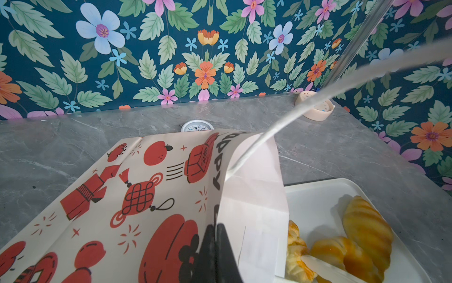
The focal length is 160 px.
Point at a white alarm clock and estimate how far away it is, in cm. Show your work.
Pixel: (195, 125)
Edge pixels: (182, 126), (211, 124)
Apparent size = sqrt((211 - 182)**2 + (126 - 124)**2) = 29 px
Real size ~ 7.0 cm
Depth = focal length * real size / apparent size = 160 * 7.0 / 29 = 38.6 cm
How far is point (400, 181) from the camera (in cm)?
43.9
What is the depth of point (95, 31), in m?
0.345
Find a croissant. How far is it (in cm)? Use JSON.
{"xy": [366, 227], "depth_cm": 29.6}
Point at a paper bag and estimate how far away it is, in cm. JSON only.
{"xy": [121, 229], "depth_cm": 15.3}
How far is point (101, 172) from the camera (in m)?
0.241
